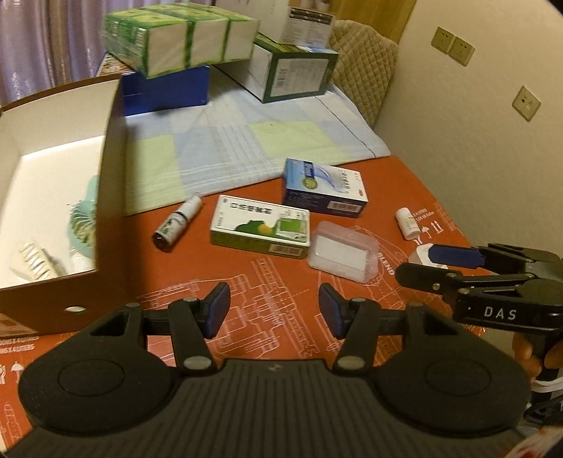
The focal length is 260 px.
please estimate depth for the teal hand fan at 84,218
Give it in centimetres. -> 23.2 cm
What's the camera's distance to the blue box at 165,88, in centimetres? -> 41.9 cm
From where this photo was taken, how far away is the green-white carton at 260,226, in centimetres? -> 30.6 cm
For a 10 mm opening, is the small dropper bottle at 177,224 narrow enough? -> no
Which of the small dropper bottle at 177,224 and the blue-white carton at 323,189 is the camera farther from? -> the blue-white carton
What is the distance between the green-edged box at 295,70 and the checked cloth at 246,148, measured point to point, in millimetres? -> 243 mm
